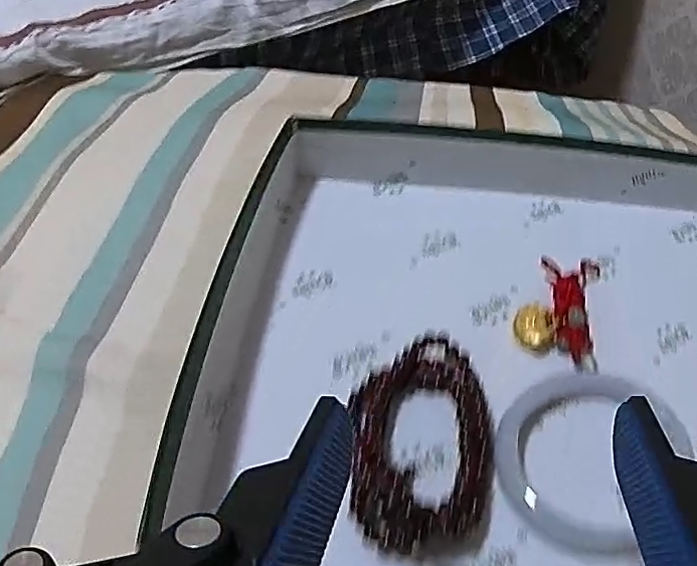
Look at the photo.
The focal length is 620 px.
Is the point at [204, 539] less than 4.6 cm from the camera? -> No
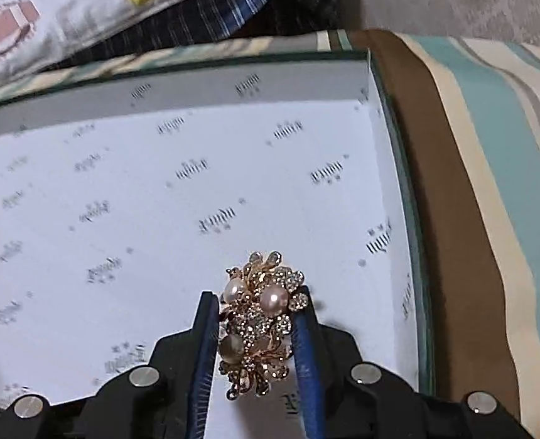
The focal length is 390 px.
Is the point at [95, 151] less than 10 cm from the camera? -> No
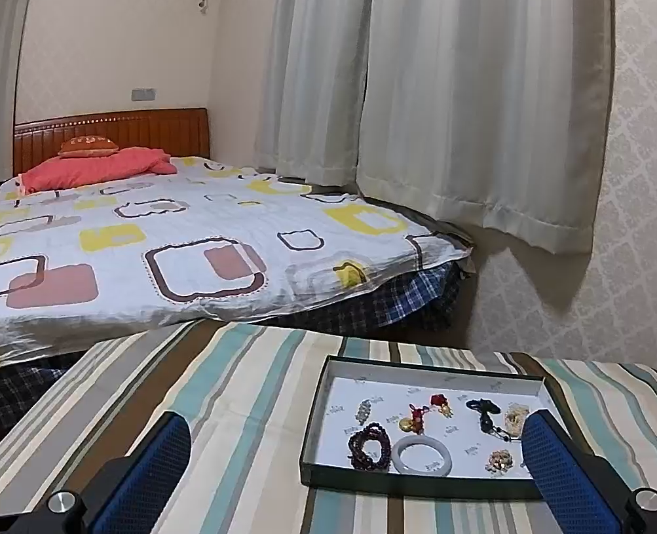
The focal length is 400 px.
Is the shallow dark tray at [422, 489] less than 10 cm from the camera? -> No
